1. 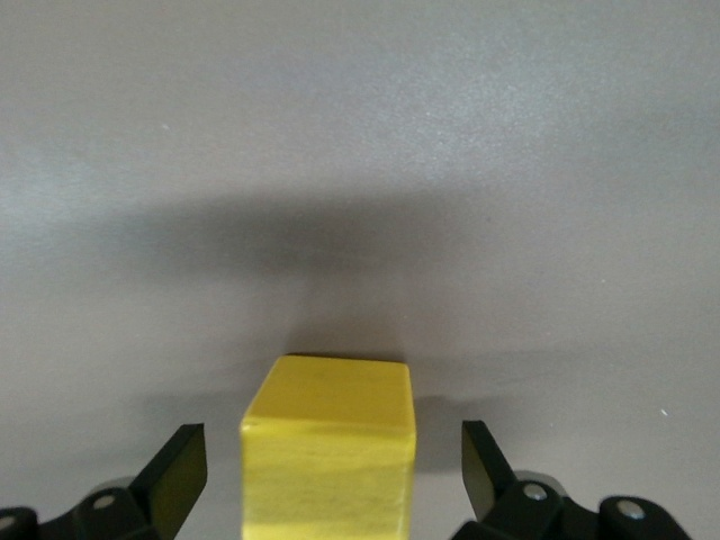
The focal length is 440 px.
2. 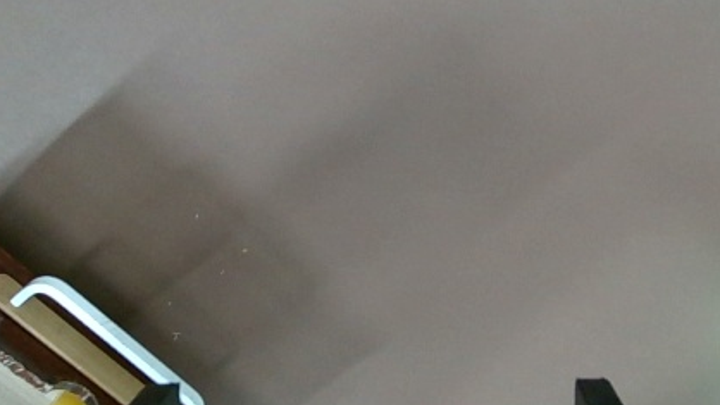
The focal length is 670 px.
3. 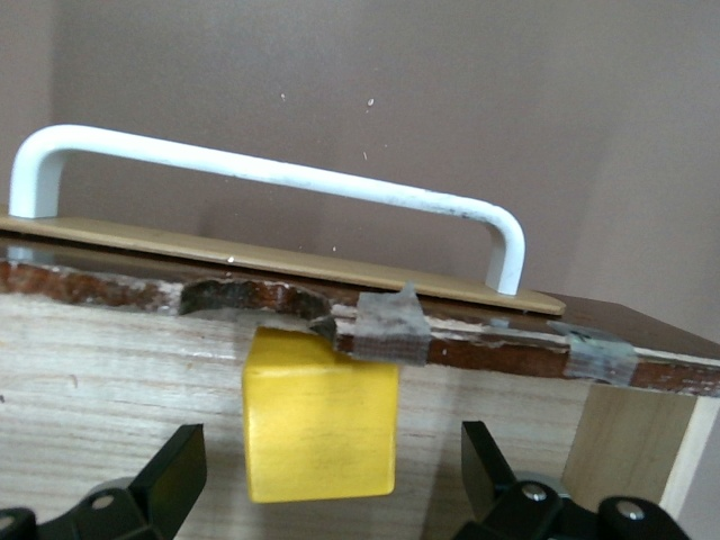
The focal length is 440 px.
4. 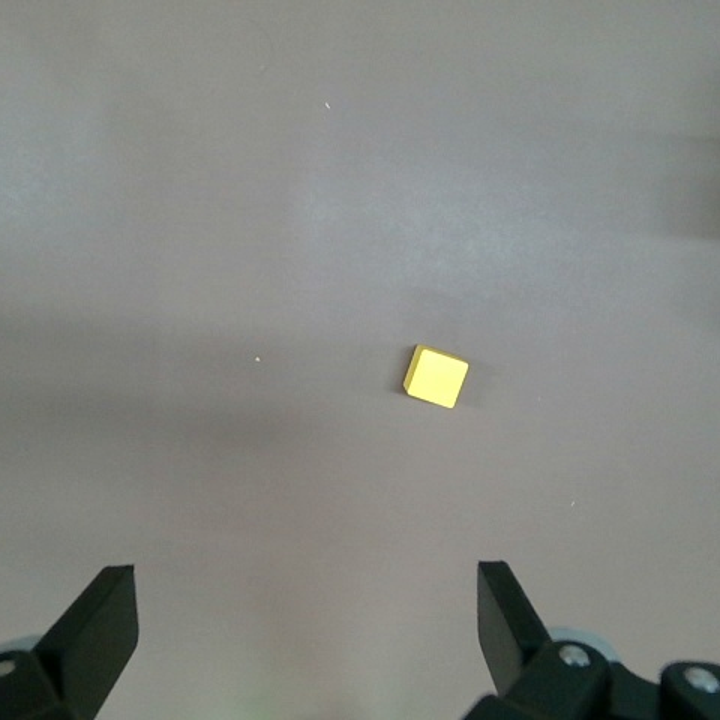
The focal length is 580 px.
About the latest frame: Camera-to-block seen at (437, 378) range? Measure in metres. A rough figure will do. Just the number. 0.59
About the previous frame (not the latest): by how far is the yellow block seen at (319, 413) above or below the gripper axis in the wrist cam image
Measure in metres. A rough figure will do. up 0.02
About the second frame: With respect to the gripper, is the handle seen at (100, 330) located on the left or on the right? left
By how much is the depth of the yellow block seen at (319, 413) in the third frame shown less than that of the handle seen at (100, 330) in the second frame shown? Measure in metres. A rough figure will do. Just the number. 0.35
